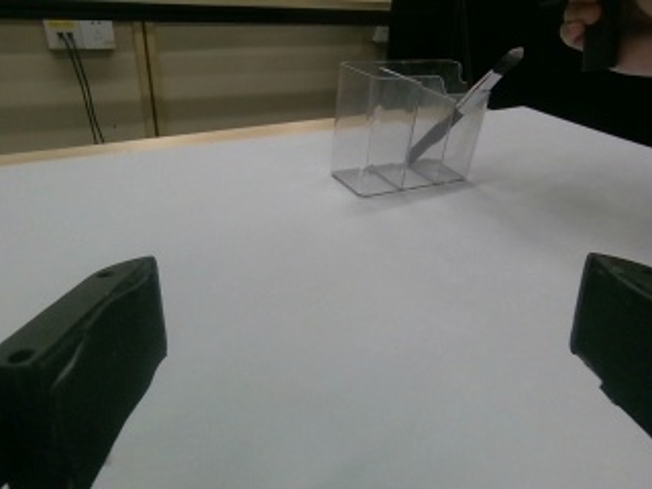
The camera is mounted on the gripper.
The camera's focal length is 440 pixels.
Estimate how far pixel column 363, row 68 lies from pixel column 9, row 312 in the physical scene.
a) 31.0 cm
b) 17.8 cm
a) 31.0 cm
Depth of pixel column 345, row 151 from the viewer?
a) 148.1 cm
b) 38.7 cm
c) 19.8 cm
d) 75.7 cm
b) 38.7 cm
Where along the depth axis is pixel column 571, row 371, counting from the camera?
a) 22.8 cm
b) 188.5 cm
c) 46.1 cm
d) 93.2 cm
a) 22.8 cm
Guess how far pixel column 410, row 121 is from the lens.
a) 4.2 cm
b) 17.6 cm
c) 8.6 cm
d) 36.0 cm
d) 36.0 cm
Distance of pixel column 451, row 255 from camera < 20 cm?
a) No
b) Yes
a) No
